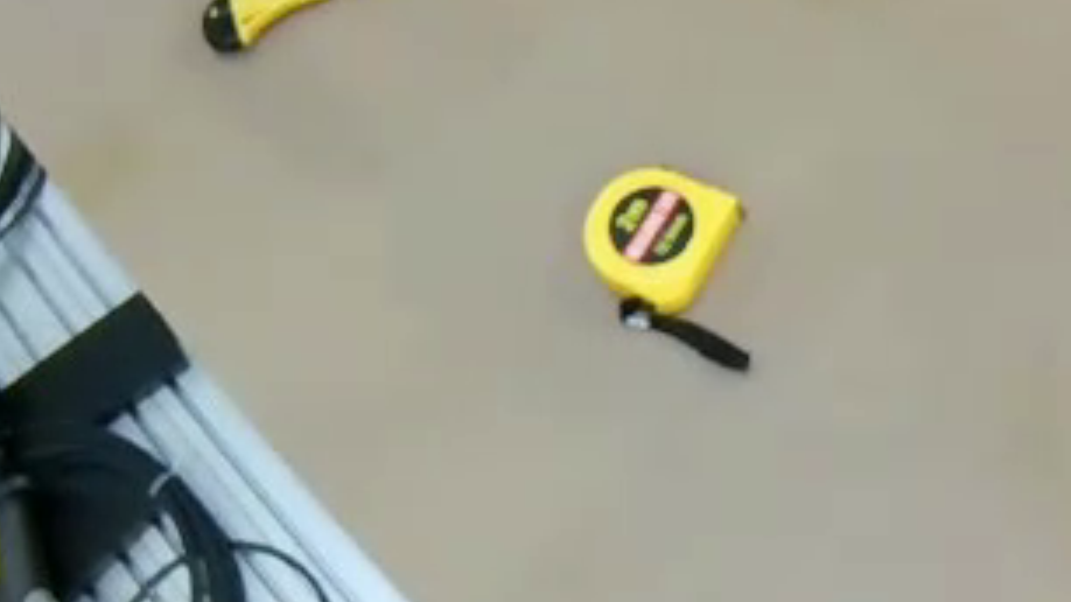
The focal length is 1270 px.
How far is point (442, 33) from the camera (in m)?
0.630
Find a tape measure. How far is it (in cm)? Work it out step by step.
Pixel: (659, 225)
Edges: (660, 168), (668, 333)
Apparent size = √((668 - 660)² + (333 - 168)²) = 165 px
Real size ≈ 7.4 cm
Depth = focal length × real size / apparent size = 1270 × 7.4 / 165 = 57.0 cm
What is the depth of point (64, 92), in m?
0.657
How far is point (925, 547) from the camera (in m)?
0.512
